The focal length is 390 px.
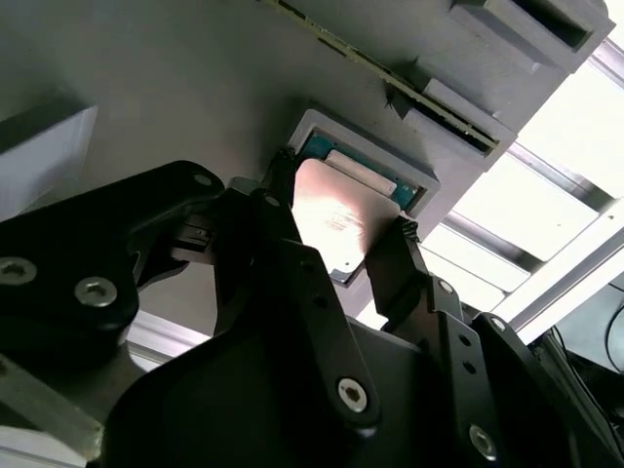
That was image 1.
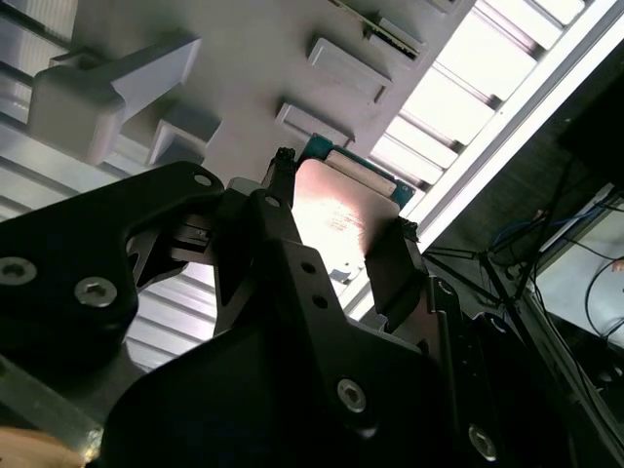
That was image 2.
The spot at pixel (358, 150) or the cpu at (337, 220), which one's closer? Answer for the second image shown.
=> The cpu at (337, 220)
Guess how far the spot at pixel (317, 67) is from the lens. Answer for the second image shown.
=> About 25.4 centimeters
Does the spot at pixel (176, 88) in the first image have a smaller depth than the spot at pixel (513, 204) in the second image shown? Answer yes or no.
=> Yes
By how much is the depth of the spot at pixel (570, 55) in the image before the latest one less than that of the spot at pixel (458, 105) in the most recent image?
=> 17.3 centimeters
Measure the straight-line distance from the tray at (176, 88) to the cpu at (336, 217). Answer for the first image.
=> About 7.5 centimeters
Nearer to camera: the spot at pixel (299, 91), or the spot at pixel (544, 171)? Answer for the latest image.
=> The spot at pixel (299, 91)
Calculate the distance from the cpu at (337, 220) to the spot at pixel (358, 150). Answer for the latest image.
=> About 16.1 centimeters
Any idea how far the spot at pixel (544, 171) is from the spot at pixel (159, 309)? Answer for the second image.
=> About 125.1 centimeters
